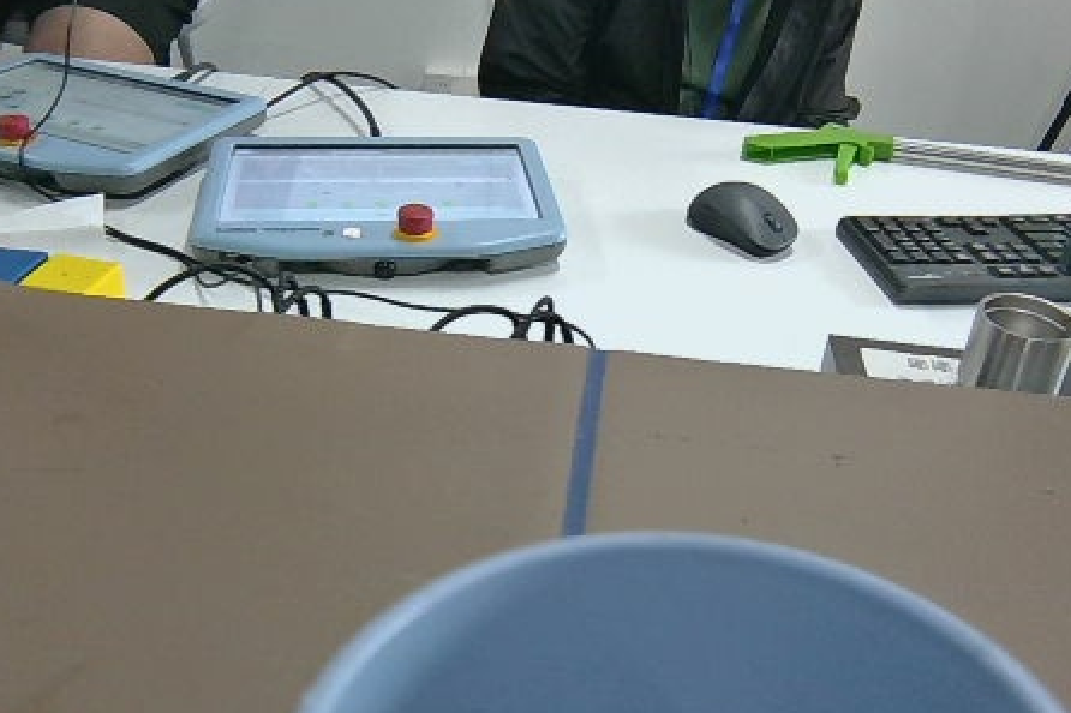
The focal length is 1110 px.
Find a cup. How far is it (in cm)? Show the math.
Location: (1019, 344)
Edges: (972, 332), (1068, 362)
Size in pixels = sqrt((1068 - 972)**2 + (362 - 332)**2) = 101 px
Real size ~ 5.3 cm
Distance from the camera = focal length * real size / size in pixels = 1110 * 5.3 / 101 = 58.2 cm
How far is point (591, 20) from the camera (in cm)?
138.3
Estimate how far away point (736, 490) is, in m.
0.513
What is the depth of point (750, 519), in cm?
49.7
